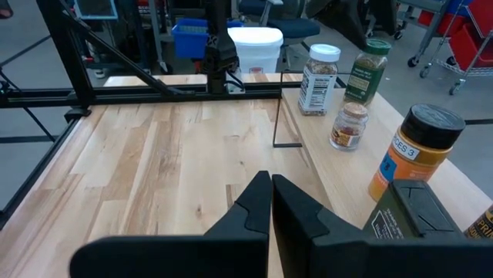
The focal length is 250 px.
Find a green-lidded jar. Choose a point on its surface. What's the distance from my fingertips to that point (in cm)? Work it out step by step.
Where the fingertips would meet: pixel (271, 183), depth ~ 10.9 cm
Green-lidded jar: pixel (370, 62), depth ~ 41.1 cm
Forward = object depth - fingertip depth = 41.1 - 10.9 = 30.2 cm
Right of the fingertips ~ 19.4 cm
Down from the fingertips ~ -14.9 cm
Total distance = sqrt(forward**2 + right**2 + down**2) = sqrt(30.2**2 + 19.4**2 + (-14.9)**2) = 38.9 cm
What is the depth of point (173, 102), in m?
0.731
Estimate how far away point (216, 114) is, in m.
0.688
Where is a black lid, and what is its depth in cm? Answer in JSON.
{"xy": [434, 126], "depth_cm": 21.3}
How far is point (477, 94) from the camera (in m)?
2.561
